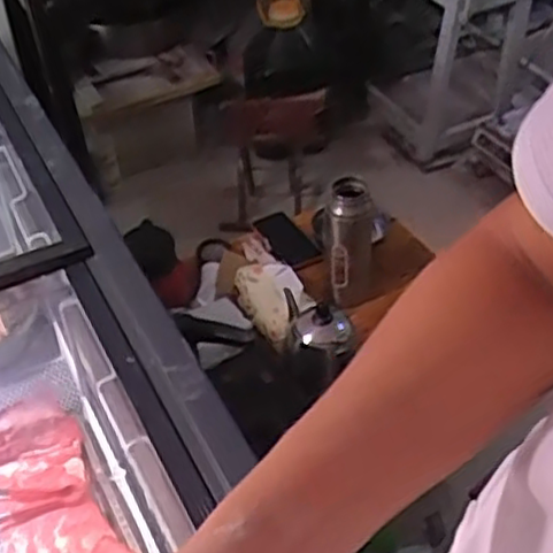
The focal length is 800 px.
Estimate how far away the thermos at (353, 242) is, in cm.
135.7
